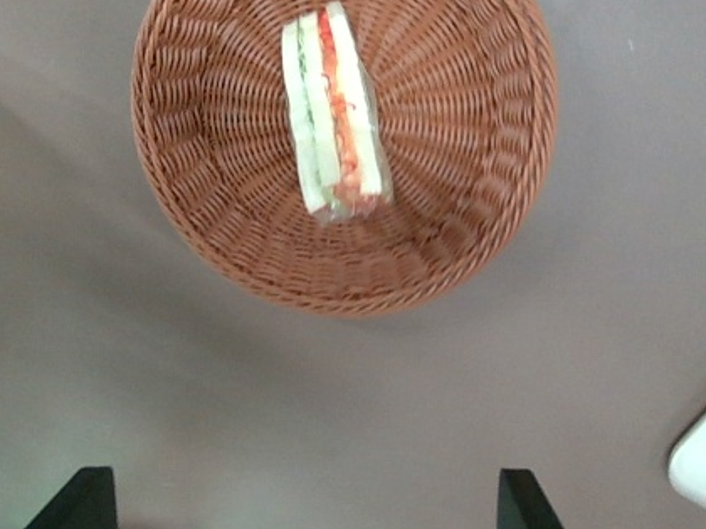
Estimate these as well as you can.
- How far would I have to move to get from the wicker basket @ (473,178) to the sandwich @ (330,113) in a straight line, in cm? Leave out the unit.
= 14.1
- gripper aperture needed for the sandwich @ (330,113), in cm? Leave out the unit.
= 5.4
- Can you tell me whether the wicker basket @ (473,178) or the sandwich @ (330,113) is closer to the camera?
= sandwich
